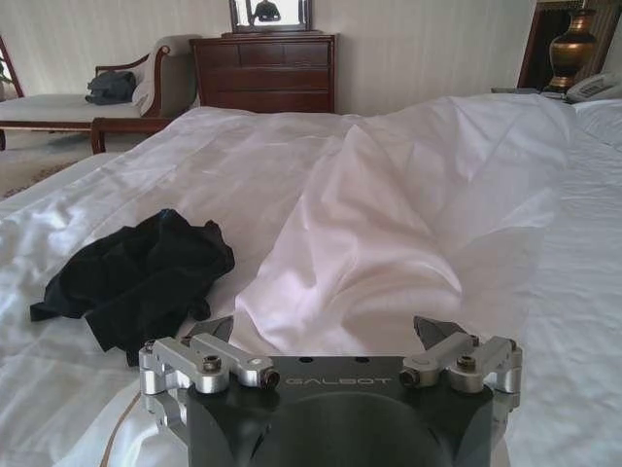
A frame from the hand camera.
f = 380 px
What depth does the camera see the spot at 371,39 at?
10.7 feet.

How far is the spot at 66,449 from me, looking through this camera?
1.3 feet.

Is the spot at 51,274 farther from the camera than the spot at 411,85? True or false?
False.

